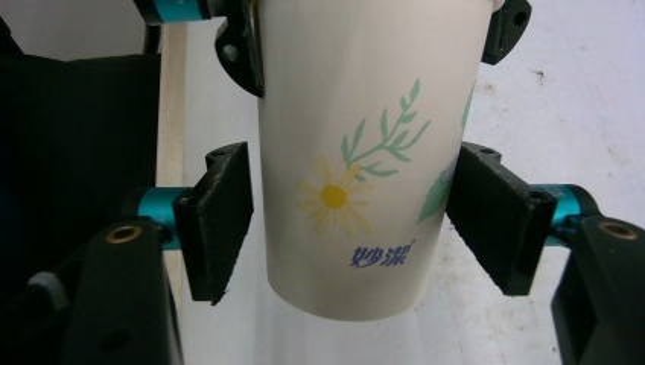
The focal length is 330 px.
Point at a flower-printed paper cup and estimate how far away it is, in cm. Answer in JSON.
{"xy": [373, 60], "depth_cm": 5.8}
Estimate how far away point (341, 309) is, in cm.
8.1
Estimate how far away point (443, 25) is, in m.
0.058
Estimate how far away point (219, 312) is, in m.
0.162
